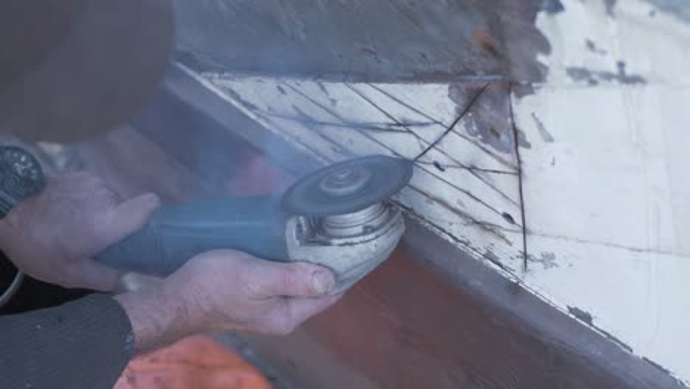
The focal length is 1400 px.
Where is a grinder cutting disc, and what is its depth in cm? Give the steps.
Location: (348, 186)
Endpoints: (283, 205), (412, 168)
Size in pixels = sqrt((412 - 283)**2 + (205 - 168)**2) = 134 px
True size ~ 12.3 cm
Distance from the camera = focal length * true size / size in pixels = 1400 * 12.3 / 134 = 128.5 cm
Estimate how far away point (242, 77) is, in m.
1.52
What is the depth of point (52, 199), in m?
1.51
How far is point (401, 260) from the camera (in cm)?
143.1
